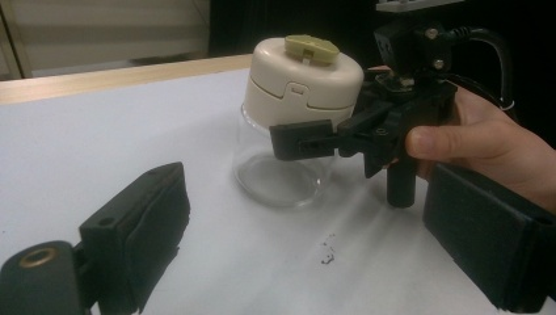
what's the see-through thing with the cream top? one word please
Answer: jar
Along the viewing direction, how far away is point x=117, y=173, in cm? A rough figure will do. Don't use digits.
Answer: twenty-three centimetres
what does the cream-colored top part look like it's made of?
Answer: hard plastic
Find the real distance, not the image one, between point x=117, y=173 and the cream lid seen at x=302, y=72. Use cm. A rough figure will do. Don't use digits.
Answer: seventeen centimetres
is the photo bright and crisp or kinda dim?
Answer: it's a bit dim and slightly soft and grainy.
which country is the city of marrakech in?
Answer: marrakech is in morocco.
